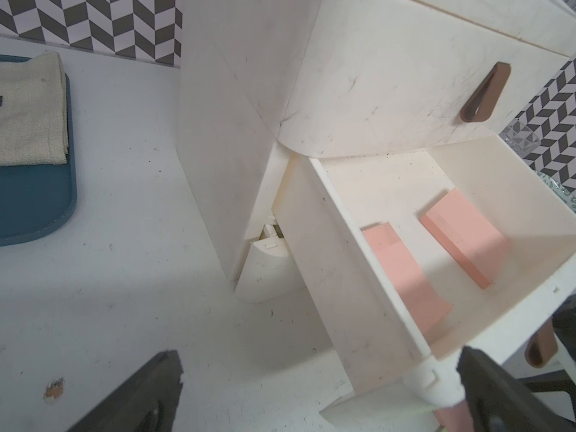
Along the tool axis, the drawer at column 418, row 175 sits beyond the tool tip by 235 millimetres.
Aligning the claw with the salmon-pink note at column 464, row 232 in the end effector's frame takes 151 millimetres right and 70 millimetres down.
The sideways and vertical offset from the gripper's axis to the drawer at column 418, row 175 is 124 millimetres right and 41 millimetres down.
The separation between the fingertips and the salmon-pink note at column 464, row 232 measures 239 millimetres.
